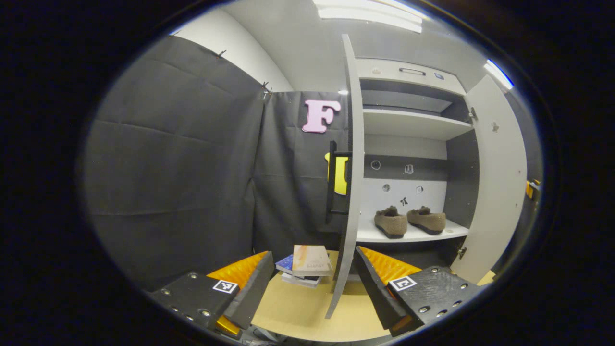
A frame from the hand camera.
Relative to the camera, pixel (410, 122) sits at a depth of 47.2 centimeters.
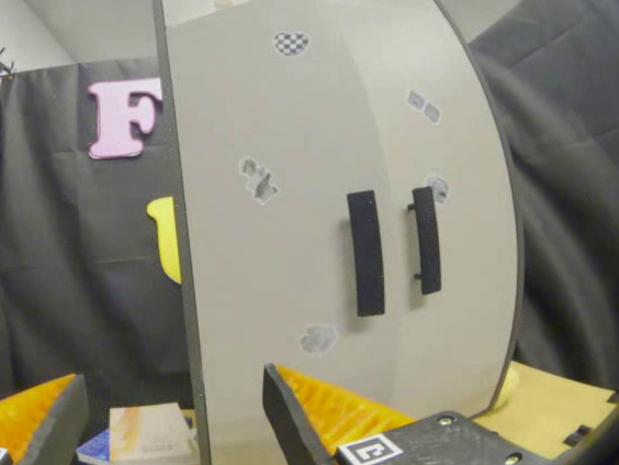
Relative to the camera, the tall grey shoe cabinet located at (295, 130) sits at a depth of 42.4 centimeters.
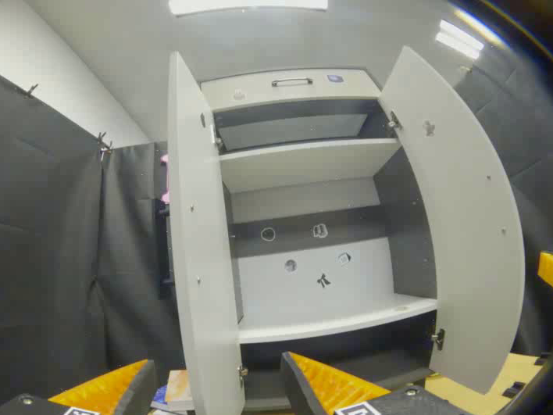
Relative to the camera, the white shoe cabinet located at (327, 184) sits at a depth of 85.9 centimeters.
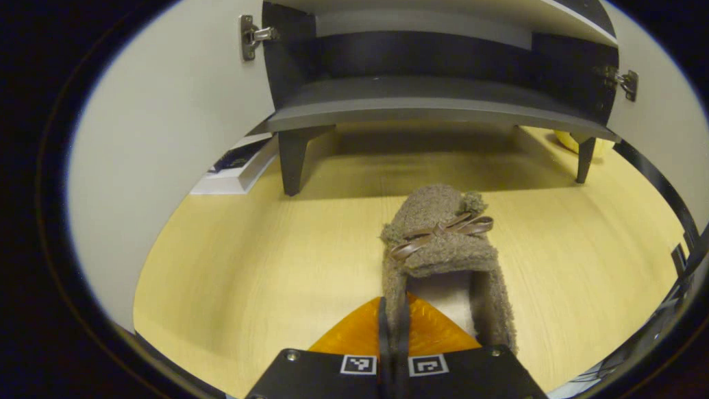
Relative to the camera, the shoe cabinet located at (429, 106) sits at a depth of 18.0 centimeters.
